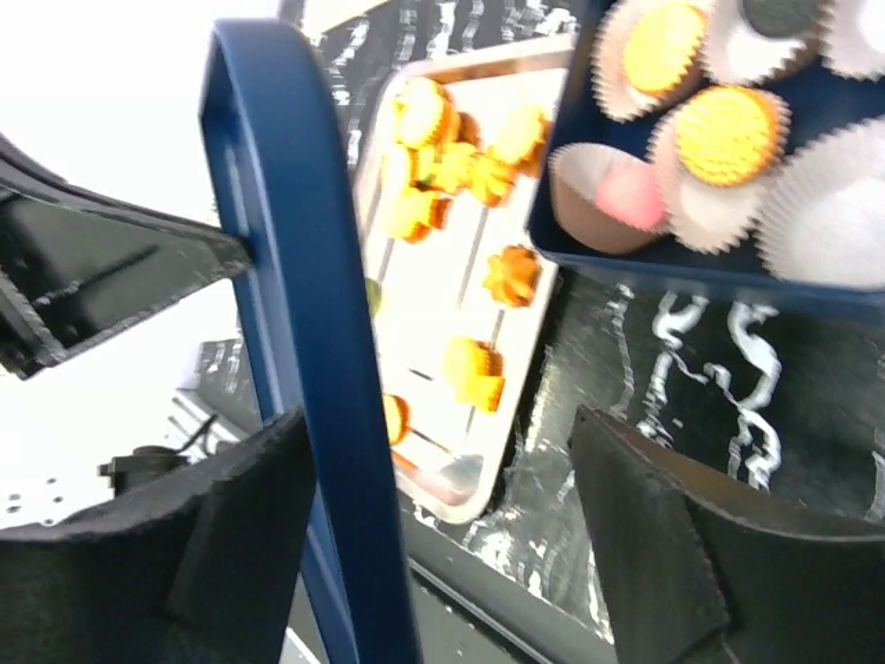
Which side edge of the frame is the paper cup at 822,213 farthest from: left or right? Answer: Left
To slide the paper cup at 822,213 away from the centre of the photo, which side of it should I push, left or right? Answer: Left
